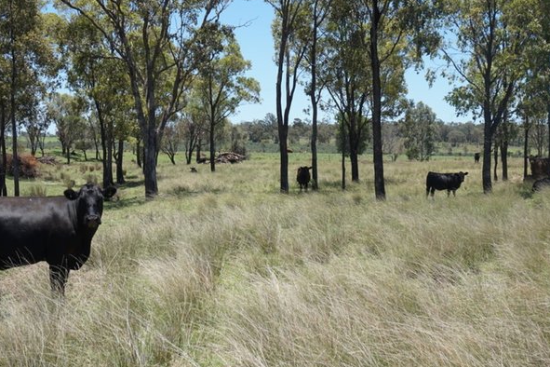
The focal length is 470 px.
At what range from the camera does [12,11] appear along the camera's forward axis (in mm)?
22227

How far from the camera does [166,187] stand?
2888cm

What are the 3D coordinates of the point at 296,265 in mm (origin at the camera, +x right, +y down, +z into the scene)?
(312, 1215, 6844)

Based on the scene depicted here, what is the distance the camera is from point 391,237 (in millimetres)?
7917

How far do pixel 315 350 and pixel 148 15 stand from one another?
74.7ft

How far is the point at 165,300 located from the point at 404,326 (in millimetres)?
2550

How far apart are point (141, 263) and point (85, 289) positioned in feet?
2.72

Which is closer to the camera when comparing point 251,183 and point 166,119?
point 166,119

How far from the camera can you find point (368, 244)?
27.0 ft

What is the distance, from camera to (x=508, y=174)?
37772 millimetres

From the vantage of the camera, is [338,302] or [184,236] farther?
[184,236]

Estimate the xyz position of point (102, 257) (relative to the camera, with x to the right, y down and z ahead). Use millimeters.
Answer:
(-2923, 1257, 7811)

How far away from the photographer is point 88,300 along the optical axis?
5303mm

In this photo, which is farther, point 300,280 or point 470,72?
point 470,72

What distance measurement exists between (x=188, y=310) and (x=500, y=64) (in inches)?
920

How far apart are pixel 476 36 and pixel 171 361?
2480 cm

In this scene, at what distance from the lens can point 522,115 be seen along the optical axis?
25.1m

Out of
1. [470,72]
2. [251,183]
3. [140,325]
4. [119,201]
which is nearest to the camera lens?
[140,325]

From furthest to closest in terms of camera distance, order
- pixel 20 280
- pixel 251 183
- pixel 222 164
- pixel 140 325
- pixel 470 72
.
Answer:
pixel 222 164 > pixel 251 183 > pixel 470 72 > pixel 20 280 > pixel 140 325

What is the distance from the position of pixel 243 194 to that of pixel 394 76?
1462 centimetres

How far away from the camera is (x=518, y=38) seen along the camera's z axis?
23085mm

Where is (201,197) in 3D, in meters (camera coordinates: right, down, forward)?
(-3.05, 0.60, 19.18)

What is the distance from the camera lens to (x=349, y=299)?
4627mm
